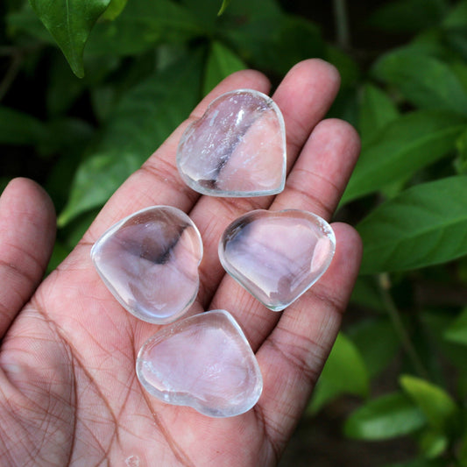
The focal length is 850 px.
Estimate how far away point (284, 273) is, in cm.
25.7
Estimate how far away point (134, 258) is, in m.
0.258
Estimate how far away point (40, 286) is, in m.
0.241
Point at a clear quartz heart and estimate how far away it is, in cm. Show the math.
Pixel: (201, 365)
Opposite edges: (139, 350), (262, 380)
Apparent span = √((262 - 139)² + (380 - 350)²) = 127 px
True span ≈ 3.7 cm
Distance = focal length · true span / apparent span = 850 · 3.7 / 127 = 24.8 cm
